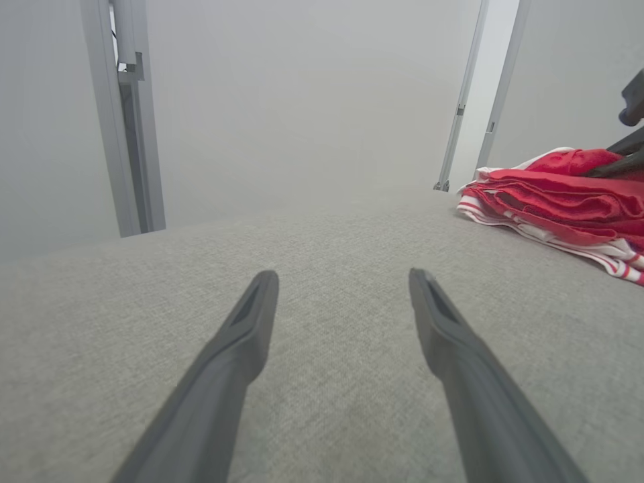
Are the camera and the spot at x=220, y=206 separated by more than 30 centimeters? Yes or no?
yes
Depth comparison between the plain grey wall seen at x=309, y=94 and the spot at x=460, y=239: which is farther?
the plain grey wall seen at x=309, y=94
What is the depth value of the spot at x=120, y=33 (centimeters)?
45 centimeters
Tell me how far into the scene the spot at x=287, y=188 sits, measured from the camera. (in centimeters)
73 centimeters
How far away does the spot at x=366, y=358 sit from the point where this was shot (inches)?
5 inches
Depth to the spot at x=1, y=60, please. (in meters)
0.38 meters
